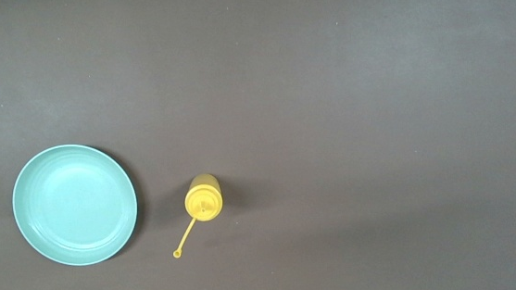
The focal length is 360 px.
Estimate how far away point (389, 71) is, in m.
0.570
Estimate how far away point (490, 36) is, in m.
0.563
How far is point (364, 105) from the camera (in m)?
0.578
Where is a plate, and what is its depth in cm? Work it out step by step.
Position in the image: (74, 194)
Edge pixels: (13, 205), (136, 205)
Span in the image = 136 - 13 = 123 px
Real span ≈ 19.8 cm
Distance from the camera = focal length · real span / span in the image = 360 · 19.8 / 123 = 58.0 cm
